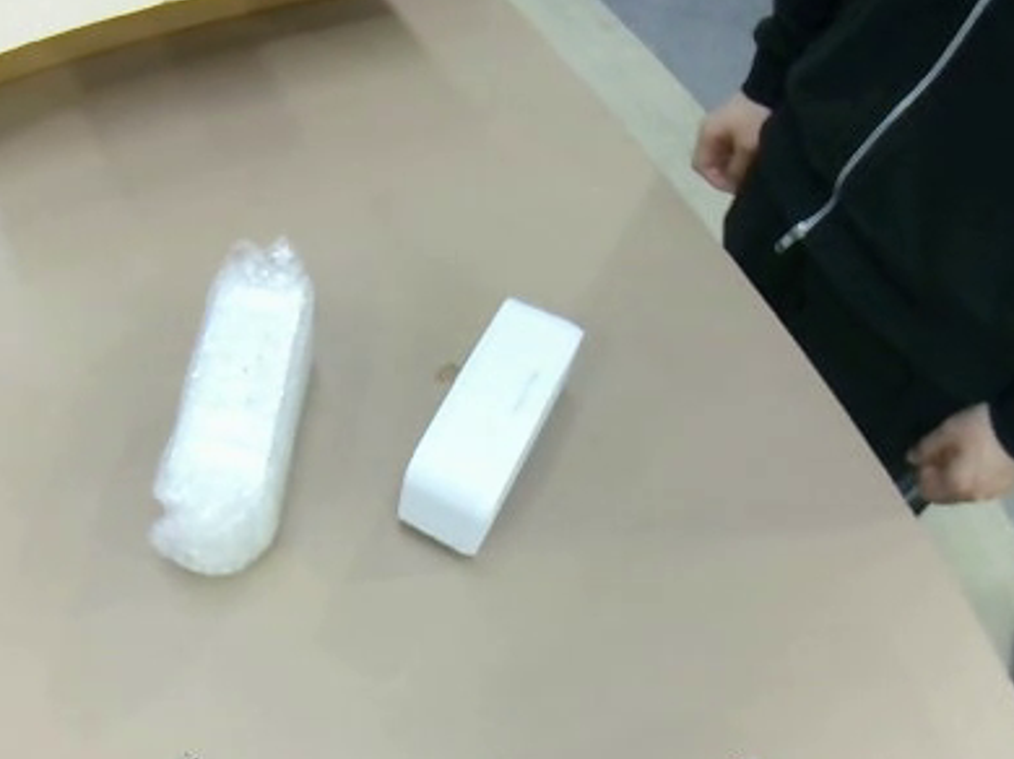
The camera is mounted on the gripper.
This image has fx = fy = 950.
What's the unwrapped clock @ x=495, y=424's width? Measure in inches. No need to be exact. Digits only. 2
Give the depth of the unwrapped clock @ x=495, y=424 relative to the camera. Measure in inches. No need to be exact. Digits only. 19
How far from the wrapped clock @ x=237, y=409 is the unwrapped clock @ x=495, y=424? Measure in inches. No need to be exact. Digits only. 5
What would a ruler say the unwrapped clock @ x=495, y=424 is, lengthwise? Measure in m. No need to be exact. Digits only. 0.14
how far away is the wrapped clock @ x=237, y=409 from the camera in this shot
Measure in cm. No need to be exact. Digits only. 45
